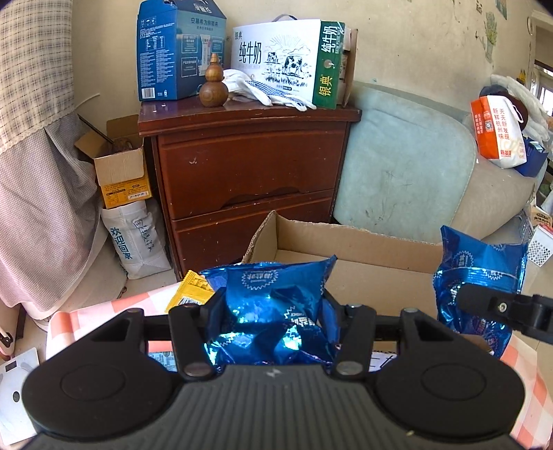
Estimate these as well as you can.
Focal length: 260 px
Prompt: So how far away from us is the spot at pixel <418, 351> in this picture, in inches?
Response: That's 2.4 inches.

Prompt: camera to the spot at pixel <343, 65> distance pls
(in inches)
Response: About 18.8 inches from the camera.

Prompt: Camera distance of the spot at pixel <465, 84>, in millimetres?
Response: The depth is 1127 millimetres.

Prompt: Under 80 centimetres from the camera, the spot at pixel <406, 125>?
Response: yes

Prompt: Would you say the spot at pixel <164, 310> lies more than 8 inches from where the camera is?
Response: yes

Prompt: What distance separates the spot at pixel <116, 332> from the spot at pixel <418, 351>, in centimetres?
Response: About 10.0 centimetres.

